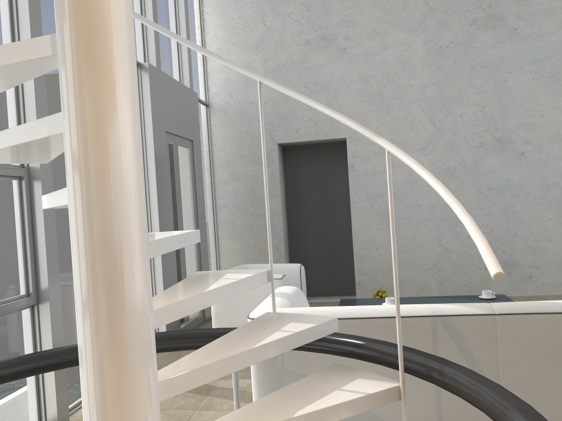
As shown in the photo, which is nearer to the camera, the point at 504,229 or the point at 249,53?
the point at 504,229

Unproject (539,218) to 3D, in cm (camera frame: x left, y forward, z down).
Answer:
(-311, 586, 10)

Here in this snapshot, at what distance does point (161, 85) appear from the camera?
15.8ft

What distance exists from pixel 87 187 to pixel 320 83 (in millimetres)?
5373

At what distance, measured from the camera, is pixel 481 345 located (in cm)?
244

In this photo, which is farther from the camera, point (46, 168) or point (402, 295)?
point (402, 295)

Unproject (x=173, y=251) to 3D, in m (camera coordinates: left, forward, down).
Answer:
(1.07, 4.84, 0.41)

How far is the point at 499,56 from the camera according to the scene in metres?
5.89

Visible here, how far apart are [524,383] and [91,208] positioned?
223 cm

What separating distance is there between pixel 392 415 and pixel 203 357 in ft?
4.44

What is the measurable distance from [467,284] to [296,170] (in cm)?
265

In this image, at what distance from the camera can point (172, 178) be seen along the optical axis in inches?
197

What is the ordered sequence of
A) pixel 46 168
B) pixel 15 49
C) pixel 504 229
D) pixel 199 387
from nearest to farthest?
pixel 15 49 < pixel 46 168 < pixel 199 387 < pixel 504 229

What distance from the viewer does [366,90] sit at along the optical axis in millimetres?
6170

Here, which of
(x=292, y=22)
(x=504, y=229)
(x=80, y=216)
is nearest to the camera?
(x=80, y=216)

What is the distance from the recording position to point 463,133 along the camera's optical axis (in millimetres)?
5981

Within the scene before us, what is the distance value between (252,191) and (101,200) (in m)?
5.23

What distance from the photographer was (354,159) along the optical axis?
20.4ft

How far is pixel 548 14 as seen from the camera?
5.79 metres

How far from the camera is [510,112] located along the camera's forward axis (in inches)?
232

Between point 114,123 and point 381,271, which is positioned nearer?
point 114,123

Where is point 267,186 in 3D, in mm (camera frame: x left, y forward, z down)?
(64, 2213, -111)

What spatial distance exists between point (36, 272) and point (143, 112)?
81.5 inches
